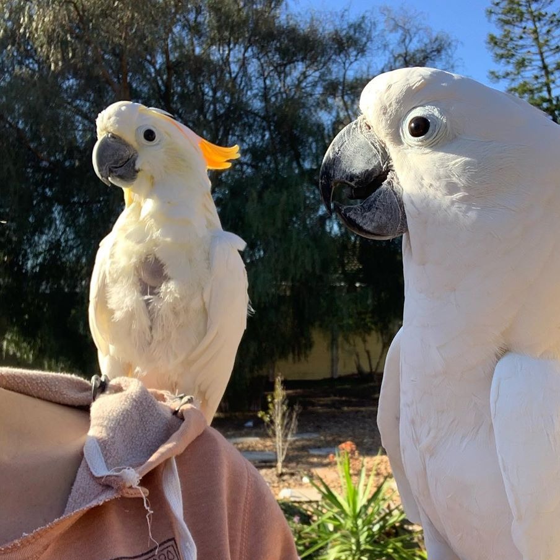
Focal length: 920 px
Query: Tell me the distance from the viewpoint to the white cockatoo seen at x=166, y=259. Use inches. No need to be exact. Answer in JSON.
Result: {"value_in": 28}
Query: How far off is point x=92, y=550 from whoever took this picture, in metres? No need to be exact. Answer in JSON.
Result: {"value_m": 0.40}
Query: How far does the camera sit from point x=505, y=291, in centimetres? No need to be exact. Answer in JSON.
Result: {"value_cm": 43}
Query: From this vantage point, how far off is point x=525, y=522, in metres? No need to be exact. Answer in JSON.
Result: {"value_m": 0.42}
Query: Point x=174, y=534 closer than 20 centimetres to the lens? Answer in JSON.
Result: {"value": false}
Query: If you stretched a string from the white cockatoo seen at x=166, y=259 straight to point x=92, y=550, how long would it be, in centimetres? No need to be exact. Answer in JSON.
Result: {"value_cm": 34}
